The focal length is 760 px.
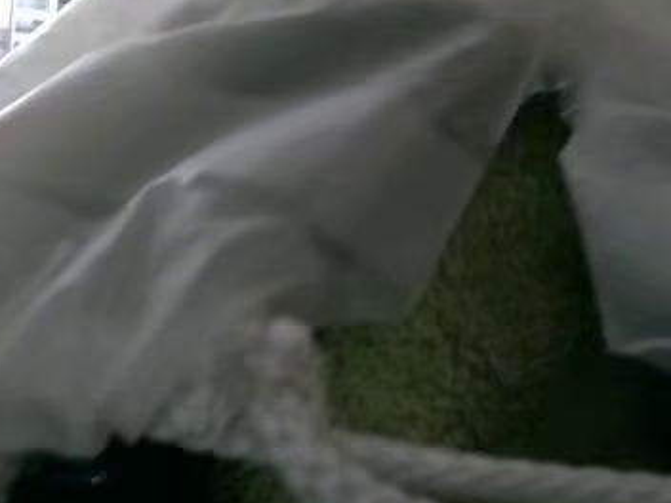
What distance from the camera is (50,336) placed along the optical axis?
0.062 m

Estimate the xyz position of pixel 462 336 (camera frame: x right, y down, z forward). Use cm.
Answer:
(1.2, 0.8, 7.2)

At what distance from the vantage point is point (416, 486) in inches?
2.37

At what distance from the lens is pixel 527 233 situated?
0.077 m

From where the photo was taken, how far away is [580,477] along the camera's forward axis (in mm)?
63

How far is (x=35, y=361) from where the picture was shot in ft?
0.200

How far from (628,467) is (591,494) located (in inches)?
0.41

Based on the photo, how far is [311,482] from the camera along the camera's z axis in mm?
57

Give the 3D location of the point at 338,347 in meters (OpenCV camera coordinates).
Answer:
(0.000, 0.009, 0.069)

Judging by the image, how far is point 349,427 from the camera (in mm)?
65

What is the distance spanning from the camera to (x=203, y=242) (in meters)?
0.064

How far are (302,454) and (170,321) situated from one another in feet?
0.048

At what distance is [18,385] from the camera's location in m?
0.061

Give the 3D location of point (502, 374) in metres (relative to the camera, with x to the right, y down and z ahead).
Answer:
(0.016, 0.011, 0.072)
